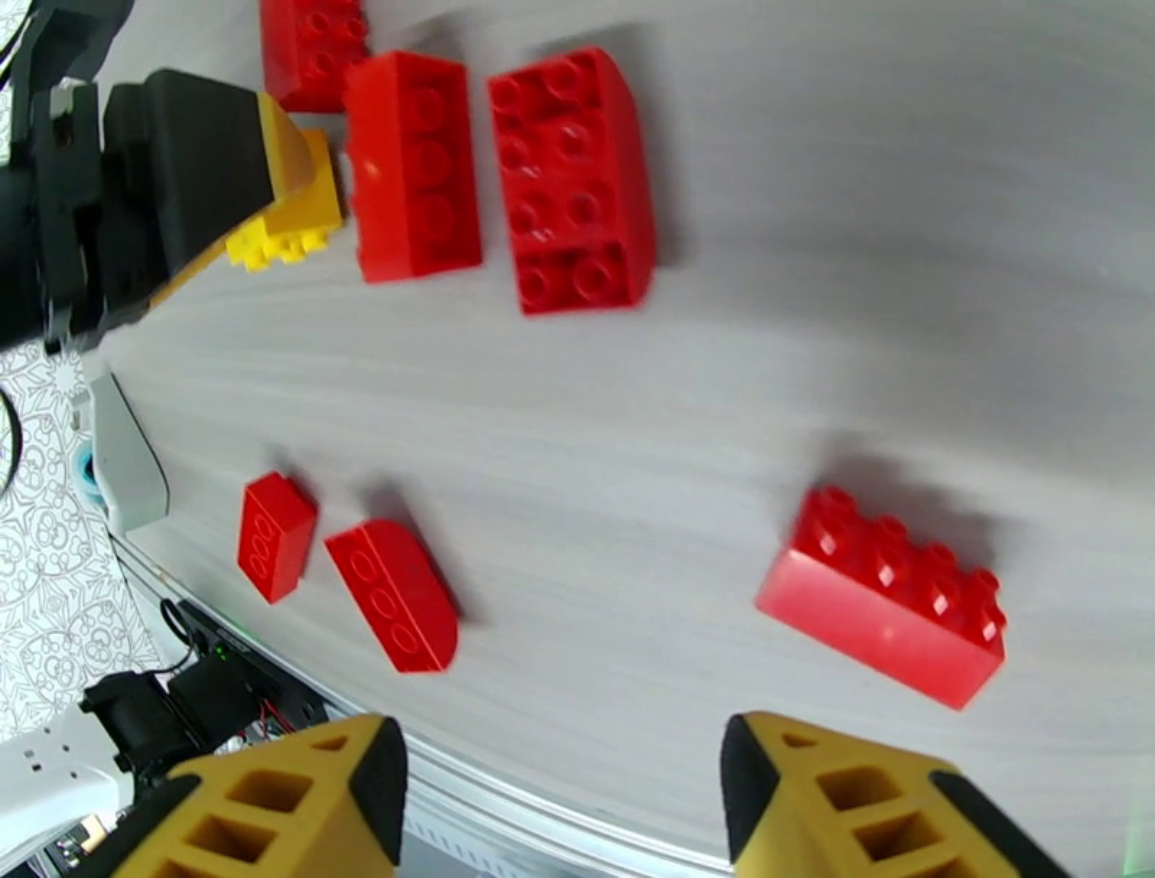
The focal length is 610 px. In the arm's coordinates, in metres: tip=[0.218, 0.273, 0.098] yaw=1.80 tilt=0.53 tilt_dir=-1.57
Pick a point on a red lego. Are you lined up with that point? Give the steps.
Red lego: at (881, 614)
Spot straight below the gripper: (738, 524)
Error right in the picture ≈ 0.042 m
Error up in the picture ≈ 0.001 m
Picture right, in the arm's axes = (cos(yaw), sin(yaw)) = (cos(1.80), sin(1.80)) = (-0.227, 0.974)
Picture up, in the arm's axes = (-sin(yaw), cos(yaw)) = (-0.974, -0.227)
Move = error right · picture right + error up · picture up = 0.042 · (-0.227, 0.974) + 0.001 · (-0.974, -0.227) = (-0.011, 0.041) m
Target = tip + move = (0.218, 0.273) + (-0.011, 0.041) = (0.207, 0.314) m
Length of the move = √((-0.011)² + 0.041²) = 0.042 m
Lined up (within 0.02 m)? 0.042 ≥ 0.02, so no
